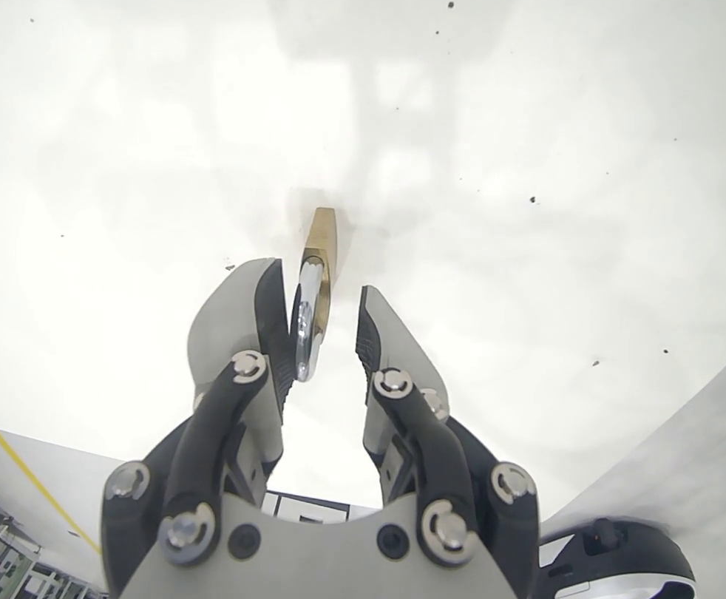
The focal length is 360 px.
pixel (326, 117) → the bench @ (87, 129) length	0.095 meters
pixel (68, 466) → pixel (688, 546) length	4.316 meters
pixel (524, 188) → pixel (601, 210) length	0.033 meters
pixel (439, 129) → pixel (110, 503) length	0.141 meters
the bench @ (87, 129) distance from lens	0.124 meters
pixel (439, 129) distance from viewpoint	0.125 meters
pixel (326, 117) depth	0.122 meters
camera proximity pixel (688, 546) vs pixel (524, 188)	Pixel (524, 188)
